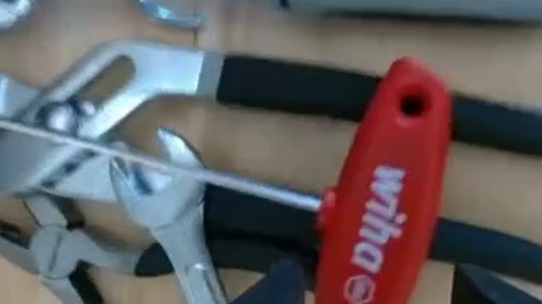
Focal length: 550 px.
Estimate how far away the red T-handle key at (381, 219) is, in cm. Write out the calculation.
Actual span ≈ 2.7 cm
Edges: (322, 205), (434, 233)
Apparent span = sqrt((434 - 322)^2 + (233 - 205)^2) = 115 px
Distance = focal length * actual span / apparent span = 550 * 2.7 / 115 = 12.9 cm
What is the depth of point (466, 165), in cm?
15.0
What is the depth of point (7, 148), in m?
0.15
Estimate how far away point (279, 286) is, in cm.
9.3
